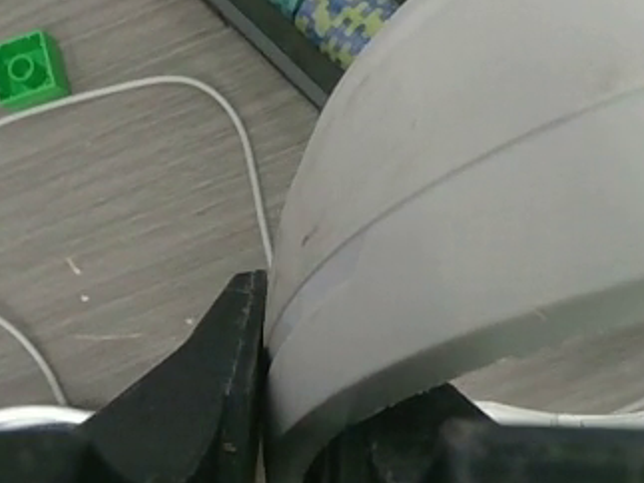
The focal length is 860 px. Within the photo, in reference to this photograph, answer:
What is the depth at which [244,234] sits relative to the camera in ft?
1.412

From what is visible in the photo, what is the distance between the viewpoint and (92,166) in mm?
443

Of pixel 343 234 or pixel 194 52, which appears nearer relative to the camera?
pixel 343 234

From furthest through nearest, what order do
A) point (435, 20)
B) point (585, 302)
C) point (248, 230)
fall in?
point (248, 230) → point (435, 20) → point (585, 302)

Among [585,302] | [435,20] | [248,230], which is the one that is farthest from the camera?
[248,230]

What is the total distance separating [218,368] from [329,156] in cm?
2.8

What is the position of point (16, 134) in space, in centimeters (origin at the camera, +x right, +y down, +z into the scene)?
(-16.1, -5.6, 44.9)

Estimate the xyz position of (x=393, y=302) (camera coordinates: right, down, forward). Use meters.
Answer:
(0.007, 0.006, 0.082)

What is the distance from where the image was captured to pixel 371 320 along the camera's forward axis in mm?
84

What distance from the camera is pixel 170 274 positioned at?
0.433 m

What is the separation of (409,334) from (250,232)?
0.354m

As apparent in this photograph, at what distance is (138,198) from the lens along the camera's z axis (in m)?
0.438

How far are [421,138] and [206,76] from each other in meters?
0.369

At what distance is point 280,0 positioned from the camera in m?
0.379

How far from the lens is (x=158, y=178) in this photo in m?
0.438

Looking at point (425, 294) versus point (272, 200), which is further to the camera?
point (272, 200)

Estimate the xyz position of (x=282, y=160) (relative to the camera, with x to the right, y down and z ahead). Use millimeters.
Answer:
(-20, -41, 432)

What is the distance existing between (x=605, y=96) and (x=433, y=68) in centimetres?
2.2

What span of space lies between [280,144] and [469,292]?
36.4 cm

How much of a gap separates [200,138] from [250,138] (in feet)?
0.085

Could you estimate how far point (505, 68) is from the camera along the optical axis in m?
0.080

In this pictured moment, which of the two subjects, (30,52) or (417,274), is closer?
(417,274)

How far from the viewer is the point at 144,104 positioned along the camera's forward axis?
1.452 feet
